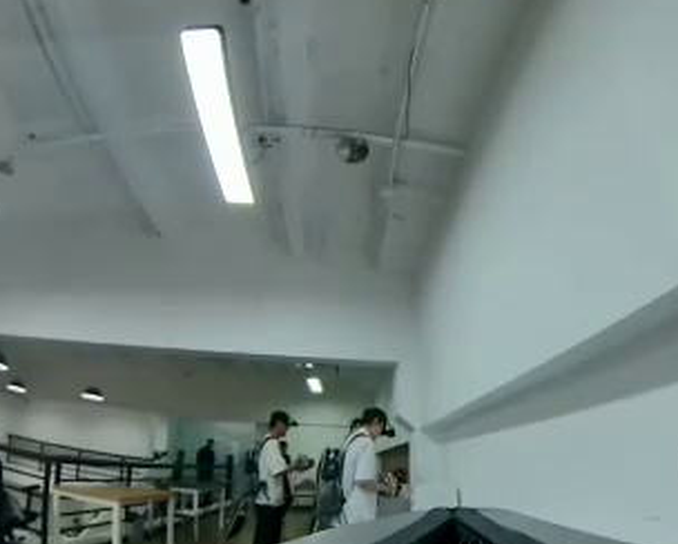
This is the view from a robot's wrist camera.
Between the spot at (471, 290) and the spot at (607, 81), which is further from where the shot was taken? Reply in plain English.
The spot at (471, 290) is further.
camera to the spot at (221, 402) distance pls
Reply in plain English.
The camera is 16.7 ft from the spot at (221, 402).
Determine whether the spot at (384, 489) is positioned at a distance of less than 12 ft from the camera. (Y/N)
Y.
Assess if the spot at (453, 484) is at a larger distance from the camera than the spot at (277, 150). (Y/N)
N.
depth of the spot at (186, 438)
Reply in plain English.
15.7 ft or so.
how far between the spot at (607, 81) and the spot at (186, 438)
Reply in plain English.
approx 19.4 ft
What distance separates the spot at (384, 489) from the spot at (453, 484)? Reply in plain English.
Close to 2.0 ft.
